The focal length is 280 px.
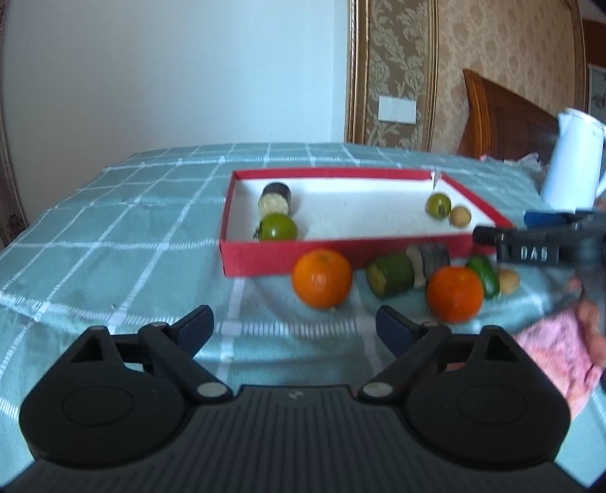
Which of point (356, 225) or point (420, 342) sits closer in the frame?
point (420, 342)

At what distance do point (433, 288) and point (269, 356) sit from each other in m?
0.122

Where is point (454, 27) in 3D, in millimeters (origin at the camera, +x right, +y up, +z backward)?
(702, 934, -827)

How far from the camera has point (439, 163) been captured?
600 millimetres

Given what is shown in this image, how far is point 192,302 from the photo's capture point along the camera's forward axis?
198 millimetres

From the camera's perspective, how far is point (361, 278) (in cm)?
22.7

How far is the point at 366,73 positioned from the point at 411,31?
0.290m

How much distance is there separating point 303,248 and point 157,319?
120mm

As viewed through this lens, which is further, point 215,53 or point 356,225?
point 215,53

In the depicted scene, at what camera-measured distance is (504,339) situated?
0.073m

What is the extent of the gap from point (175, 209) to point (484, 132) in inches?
48.69

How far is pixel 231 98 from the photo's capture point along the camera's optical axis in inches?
31.83

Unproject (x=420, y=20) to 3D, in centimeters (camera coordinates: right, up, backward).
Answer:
(46.8, 82.2, -74.1)

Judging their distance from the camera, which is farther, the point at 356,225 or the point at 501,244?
the point at 356,225

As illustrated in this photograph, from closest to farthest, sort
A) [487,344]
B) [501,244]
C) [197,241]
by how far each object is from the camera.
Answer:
[487,344]
[501,244]
[197,241]

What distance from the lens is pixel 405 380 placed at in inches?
2.50

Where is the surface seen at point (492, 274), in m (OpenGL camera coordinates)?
(0.166, -0.029, -0.194)

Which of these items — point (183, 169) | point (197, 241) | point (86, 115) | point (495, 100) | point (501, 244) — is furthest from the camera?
point (495, 100)

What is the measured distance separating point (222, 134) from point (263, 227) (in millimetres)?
731

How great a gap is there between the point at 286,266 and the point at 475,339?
15.7cm

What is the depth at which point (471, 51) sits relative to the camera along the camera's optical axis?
90.6cm

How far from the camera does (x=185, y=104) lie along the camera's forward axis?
0.775 metres

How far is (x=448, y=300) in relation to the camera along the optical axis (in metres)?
0.172
